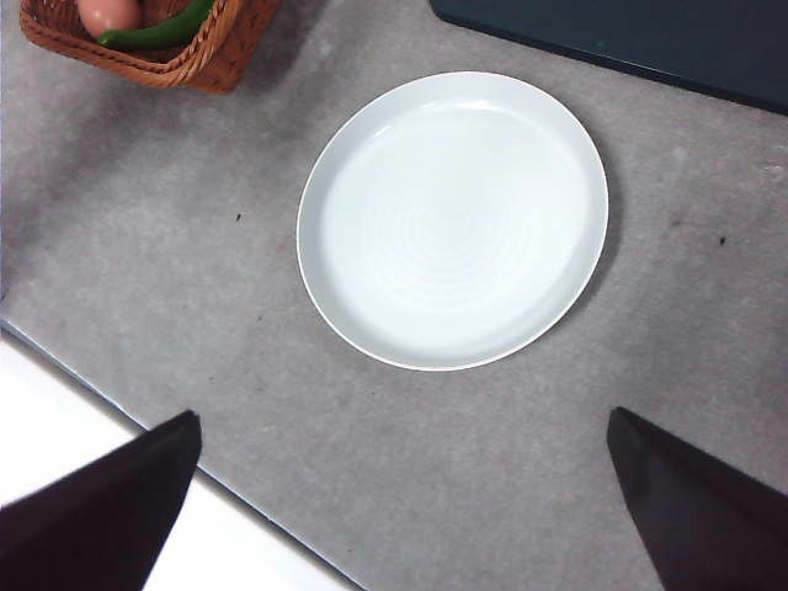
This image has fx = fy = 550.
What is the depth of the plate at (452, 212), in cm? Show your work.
Physical span ≈ 18.6 cm
Opposite edges: (298, 221), (606, 221)
Span in pixels = 606 − 298 = 308 px
Depth = focal length × physical span ÷ span in pixels = 550 × 18.6 ÷ 308 = 33.2 cm
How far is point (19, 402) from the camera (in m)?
0.405
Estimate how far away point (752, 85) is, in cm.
30.1
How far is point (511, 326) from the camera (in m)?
0.307
